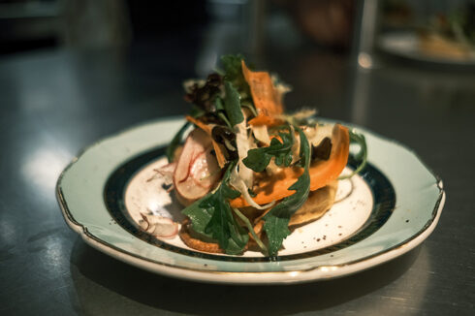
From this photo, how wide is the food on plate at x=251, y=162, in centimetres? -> about 11.4 centimetres
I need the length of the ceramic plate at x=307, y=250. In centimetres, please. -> about 21.6 centimetres
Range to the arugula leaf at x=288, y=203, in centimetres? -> about 39.5 centimetres
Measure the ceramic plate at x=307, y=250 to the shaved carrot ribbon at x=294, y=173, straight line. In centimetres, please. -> about 5.0 centimetres
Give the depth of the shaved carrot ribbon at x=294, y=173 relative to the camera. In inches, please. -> about 16.5 inches
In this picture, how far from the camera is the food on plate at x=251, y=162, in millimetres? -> about 399 millimetres
